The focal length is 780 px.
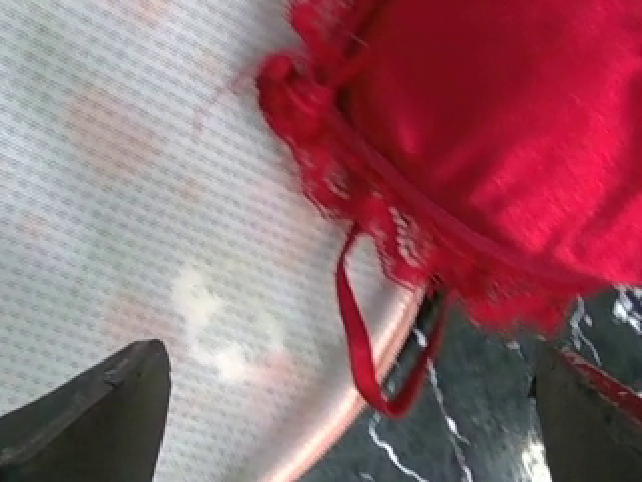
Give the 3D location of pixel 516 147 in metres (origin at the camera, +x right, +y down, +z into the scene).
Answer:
(0.047, -0.022, 0.185)

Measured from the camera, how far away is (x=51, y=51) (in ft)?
0.594

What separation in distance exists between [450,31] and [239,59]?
0.053 metres

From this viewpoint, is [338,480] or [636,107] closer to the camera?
[636,107]

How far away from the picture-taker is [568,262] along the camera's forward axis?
0.632 ft

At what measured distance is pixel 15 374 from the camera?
0.189 meters

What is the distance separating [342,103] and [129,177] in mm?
55

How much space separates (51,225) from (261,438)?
0.264ft

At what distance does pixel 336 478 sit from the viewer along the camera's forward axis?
230mm

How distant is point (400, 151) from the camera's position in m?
0.188

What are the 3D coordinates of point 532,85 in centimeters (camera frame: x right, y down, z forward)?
(5.0, -3.7, 18.3)

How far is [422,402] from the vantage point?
0.239m

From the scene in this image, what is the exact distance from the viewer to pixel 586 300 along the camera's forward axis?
259 millimetres

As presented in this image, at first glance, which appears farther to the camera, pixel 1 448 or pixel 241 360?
pixel 241 360

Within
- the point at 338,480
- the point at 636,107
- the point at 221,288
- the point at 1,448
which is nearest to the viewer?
the point at 1,448

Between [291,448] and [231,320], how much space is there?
0.040m

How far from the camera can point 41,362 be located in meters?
0.191

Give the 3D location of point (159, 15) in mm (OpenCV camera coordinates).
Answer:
(-38, -53, 189)

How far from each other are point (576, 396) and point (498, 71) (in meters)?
0.090

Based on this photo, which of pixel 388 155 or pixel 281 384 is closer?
pixel 388 155

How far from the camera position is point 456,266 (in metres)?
0.200

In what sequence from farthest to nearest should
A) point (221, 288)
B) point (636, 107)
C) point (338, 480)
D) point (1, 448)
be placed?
point (338, 480), point (221, 288), point (636, 107), point (1, 448)

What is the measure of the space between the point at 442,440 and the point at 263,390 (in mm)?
64
